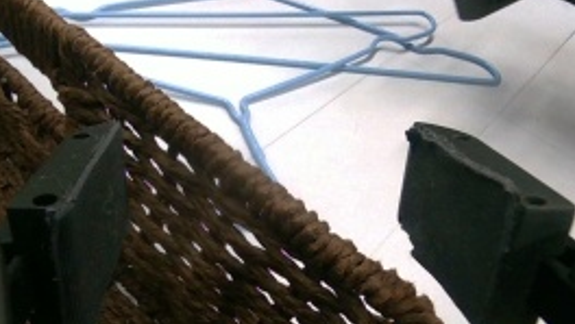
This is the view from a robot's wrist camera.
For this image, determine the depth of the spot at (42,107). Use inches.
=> The camera is 7.7 inches from the spot at (42,107).
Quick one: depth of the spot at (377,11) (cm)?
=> It's roughly 44.5 centimeters from the lens.
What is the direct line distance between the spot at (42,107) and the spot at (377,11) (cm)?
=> Around 32.8 centimeters.
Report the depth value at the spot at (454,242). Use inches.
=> Estimated at 3.9 inches.
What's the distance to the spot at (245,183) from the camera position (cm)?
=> Its depth is about 12.5 centimeters.
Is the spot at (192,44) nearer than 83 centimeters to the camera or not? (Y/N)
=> Y.
